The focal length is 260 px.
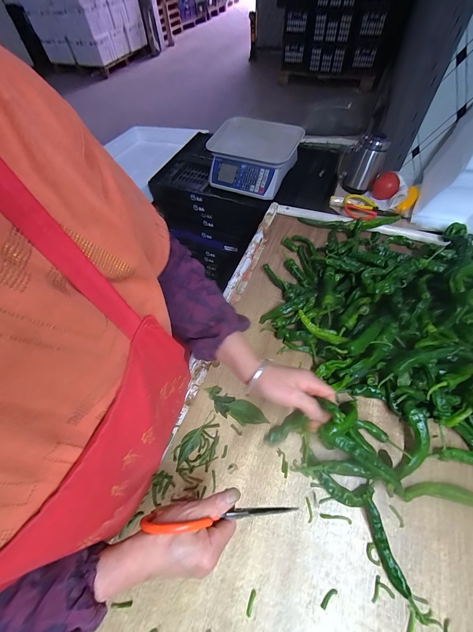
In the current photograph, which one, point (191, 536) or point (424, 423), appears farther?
point (424, 423)

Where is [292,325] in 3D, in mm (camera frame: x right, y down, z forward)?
(123, 21, 580)

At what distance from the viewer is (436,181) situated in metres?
0.688

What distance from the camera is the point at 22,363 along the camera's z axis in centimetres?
16.3

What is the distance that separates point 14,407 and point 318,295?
1.739ft

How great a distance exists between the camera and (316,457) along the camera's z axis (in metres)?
0.445

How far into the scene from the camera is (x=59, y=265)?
0.601 feet

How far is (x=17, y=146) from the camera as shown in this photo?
16.1 cm

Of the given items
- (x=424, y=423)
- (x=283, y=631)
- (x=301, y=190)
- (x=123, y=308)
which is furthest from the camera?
(x=301, y=190)

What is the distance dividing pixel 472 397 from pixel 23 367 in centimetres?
58.9

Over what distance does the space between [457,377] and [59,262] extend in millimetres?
551

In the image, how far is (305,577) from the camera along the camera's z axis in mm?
368

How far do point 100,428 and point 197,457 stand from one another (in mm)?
291

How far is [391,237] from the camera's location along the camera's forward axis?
2.269ft

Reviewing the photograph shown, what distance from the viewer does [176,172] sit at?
1022 millimetres

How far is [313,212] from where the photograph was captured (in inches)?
29.87

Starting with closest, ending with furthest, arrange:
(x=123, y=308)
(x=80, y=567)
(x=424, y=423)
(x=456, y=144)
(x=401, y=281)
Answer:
1. (x=123, y=308)
2. (x=80, y=567)
3. (x=424, y=423)
4. (x=401, y=281)
5. (x=456, y=144)

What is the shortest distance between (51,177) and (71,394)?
150 mm

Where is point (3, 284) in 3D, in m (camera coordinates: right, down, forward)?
(-0.132, -0.018, 0.149)

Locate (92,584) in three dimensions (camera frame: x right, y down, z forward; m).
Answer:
(-0.136, 0.254, 0.249)

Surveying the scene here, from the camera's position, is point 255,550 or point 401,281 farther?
point 401,281

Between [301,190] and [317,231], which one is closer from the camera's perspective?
[317,231]

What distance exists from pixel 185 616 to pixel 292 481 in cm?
22.1
